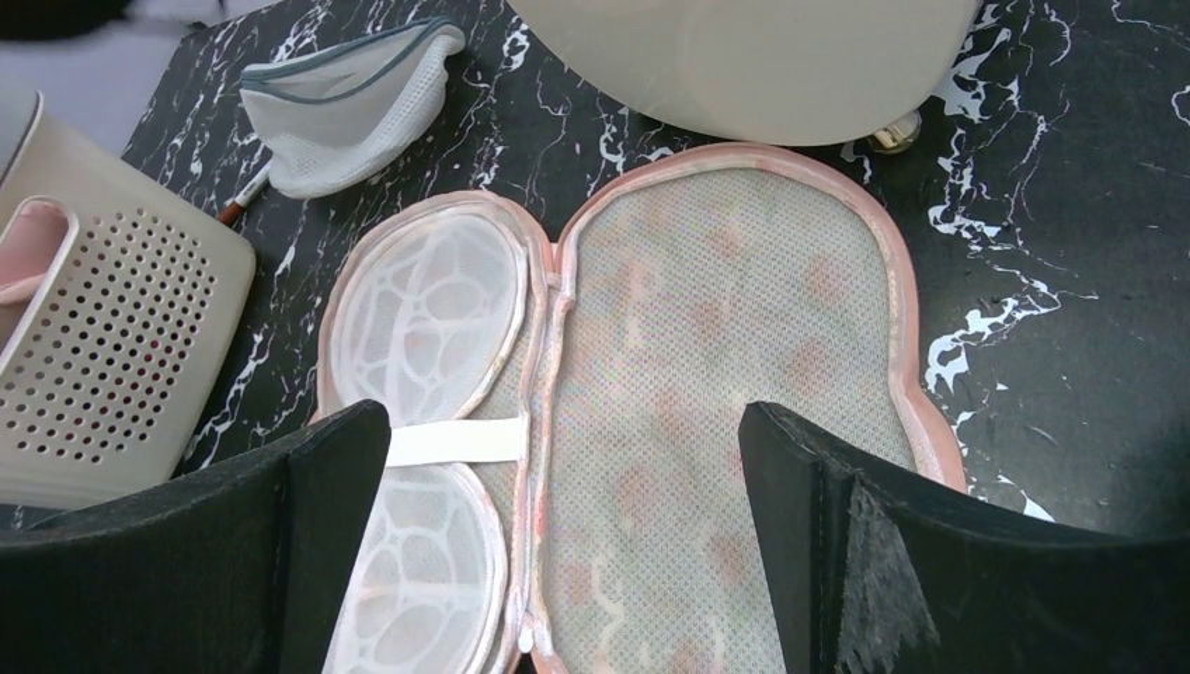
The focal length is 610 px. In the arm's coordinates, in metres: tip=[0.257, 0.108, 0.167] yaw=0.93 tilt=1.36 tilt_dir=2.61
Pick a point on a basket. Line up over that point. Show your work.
Basket: pixel (112, 354)
Where the gripper would land: (720, 514)
Gap right in the picture ~ -0.373 m
Gap up in the picture ~ 0.122 m
Picture right, in the arm's axes = (cos(yaw), sin(yaw)) = (cos(0.93), sin(0.93)) = (0.598, 0.802)
Picture up, in the arm's axes = (-sin(yaw), cos(yaw)) = (-0.802, 0.598)
Move = gap right * picture right + gap up * picture up = -0.373 * (0.598, 0.802) + 0.122 * (-0.802, 0.598) = (-0.321, -0.226) m
Goal = tip + move = (0.257, 0.108) + (-0.321, -0.226) = (-0.064, -0.118) m
Distance to move = sqrt((-0.321)**2 + (-0.226)**2) = 0.393 m
Lined up already (within 0.02 m)? 0.393 >= 0.02, so no
